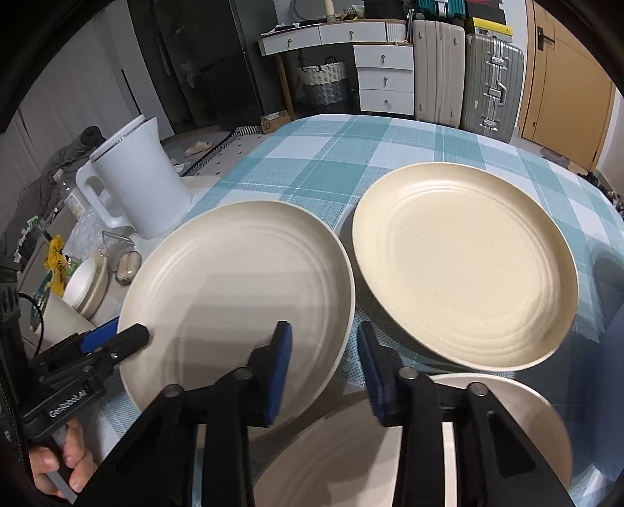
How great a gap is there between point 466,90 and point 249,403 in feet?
5.829

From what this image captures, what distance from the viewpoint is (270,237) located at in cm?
21.2

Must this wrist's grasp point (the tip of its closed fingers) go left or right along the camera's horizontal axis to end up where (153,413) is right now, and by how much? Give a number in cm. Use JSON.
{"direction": "left", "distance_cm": 5.2}

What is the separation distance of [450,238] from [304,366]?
157 mm

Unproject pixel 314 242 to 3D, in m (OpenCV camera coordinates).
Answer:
(-0.007, -0.021, 0.192)

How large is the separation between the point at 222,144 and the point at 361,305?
202.0 cm

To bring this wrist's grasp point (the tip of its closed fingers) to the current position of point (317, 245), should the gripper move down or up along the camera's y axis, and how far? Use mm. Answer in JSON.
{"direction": "up", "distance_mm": 55}

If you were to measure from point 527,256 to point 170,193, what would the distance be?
2.006 feet

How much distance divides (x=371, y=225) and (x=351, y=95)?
185.7cm

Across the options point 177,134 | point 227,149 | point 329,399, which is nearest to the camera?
point 329,399

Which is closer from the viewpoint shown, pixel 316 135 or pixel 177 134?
pixel 316 135

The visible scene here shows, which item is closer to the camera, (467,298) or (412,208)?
(467,298)

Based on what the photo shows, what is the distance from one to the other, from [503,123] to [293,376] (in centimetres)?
181.9

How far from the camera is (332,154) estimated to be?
30.0 cm

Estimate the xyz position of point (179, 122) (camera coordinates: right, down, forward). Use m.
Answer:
(-1.770, -1.802, 2.137)

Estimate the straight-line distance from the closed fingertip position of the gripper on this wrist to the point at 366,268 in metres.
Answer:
0.058

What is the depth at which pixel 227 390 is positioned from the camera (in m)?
0.063

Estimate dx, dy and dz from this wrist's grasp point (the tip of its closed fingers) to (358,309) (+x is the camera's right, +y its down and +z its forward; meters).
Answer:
(0.024, -0.008, 0.035)

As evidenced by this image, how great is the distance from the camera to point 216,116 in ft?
6.385

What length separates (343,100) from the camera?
4.930ft

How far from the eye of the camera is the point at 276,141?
0.360 metres

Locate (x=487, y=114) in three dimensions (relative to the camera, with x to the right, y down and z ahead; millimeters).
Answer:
(1068, -1008, 1029)

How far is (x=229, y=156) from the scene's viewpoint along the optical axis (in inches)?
57.89

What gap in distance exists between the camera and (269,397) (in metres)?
0.066

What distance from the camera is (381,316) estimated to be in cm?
15.9

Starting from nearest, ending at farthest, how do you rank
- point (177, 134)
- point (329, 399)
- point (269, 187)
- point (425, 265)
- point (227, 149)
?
point (329, 399) → point (425, 265) → point (269, 187) → point (227, 149) → point (177, 134)
